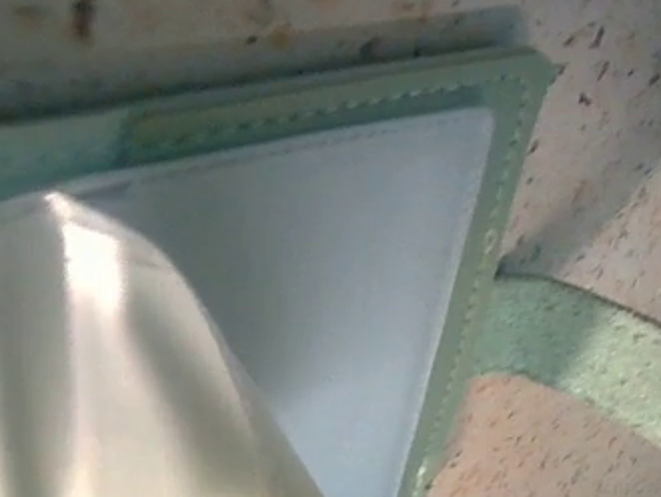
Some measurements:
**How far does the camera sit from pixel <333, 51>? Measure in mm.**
83 millimeters

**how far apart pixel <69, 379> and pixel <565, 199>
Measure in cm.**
9 centimeters

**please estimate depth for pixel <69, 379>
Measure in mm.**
70 millimeters

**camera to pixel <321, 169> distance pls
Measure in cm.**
8 centimeters

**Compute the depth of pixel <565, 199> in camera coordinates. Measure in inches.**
5 inches

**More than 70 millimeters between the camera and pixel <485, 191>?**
Yes

